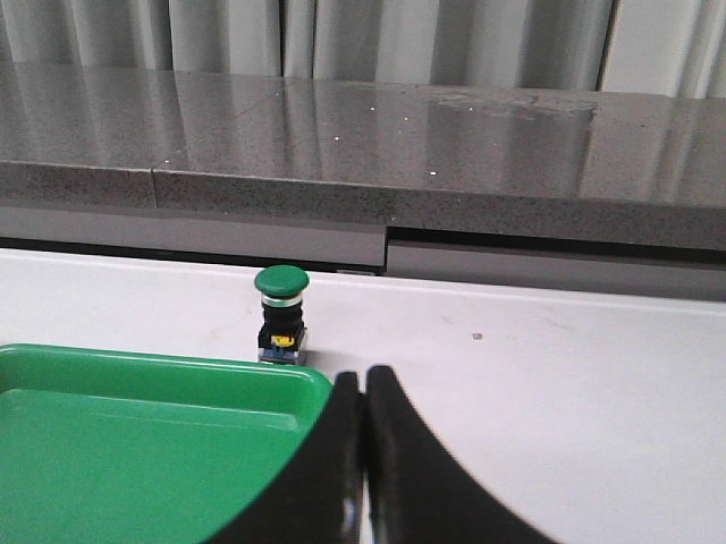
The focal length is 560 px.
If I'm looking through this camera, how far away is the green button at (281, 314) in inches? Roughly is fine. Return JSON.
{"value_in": 15}
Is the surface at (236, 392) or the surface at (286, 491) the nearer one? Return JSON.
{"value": "surface at (286, 491)"}
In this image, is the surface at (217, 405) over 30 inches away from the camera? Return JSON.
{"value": false}
